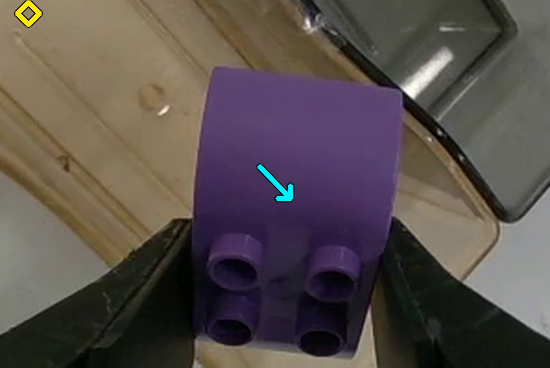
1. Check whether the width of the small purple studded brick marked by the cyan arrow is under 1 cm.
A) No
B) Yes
A) No
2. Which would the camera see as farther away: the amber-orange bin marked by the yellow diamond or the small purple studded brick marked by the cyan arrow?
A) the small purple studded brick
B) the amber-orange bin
B) the amber-orange bin
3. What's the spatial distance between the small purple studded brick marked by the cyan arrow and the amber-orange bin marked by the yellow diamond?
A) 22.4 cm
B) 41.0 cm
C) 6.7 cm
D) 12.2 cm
D) 12.2 cm
